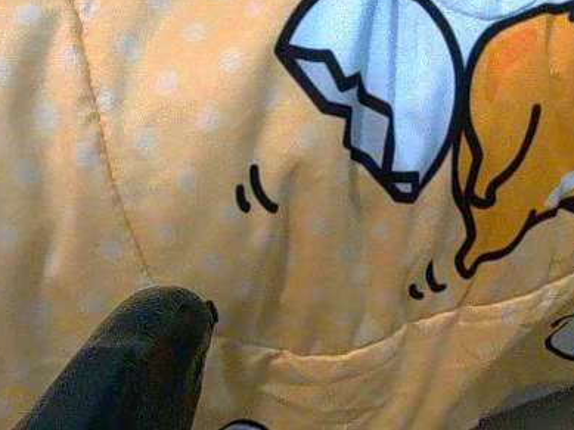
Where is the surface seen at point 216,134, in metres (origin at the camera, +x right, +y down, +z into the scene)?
(-0.031, -0.035, 0.278)

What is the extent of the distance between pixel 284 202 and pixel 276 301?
0.187ft

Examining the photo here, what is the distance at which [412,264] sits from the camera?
1.069 feet

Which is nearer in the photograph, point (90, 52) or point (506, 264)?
point (90, 52)

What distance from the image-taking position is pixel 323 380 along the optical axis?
13.89 inches

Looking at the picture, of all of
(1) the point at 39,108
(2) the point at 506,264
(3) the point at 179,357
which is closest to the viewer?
(3) the point at 179,357

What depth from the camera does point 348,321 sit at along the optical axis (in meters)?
0.335

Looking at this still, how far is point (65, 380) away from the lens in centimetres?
7.4

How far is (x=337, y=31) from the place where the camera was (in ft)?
0.946

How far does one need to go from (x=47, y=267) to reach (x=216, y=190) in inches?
3.18

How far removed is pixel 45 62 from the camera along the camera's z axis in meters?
0.277

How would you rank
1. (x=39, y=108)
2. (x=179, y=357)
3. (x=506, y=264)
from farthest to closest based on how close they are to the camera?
(x=506, y=264), (x=39, y=108), (x=179, y=357)

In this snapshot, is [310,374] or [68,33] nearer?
[68,33]

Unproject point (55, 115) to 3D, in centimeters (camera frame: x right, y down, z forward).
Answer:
(-9.8, -4.2, 27.4)

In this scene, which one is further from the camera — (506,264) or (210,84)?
(506,264)

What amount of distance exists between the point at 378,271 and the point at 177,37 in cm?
15.2

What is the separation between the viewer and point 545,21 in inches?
11.95

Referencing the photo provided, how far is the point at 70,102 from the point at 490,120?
0.653 feet

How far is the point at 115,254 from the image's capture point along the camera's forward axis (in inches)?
11.08

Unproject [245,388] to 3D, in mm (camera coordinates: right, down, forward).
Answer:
(-24, 102, 350)

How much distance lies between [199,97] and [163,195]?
0.046 m

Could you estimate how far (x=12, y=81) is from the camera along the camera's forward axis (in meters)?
0.274
